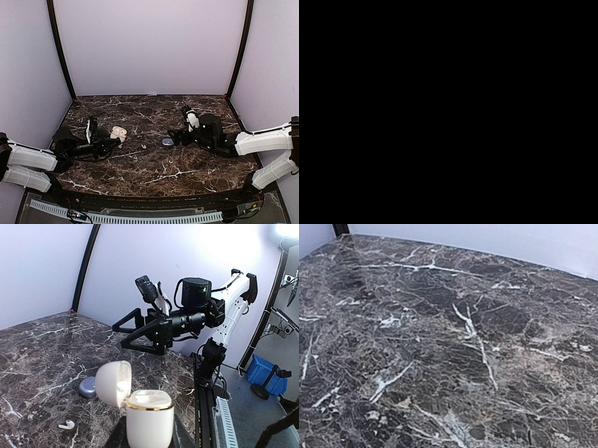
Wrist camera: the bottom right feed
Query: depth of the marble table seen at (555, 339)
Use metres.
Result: The depth is 0.37 metres.
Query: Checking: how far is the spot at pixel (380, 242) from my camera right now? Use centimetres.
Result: Somewhere near 68 centimetres.
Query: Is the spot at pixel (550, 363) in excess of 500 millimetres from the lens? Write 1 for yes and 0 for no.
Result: 0
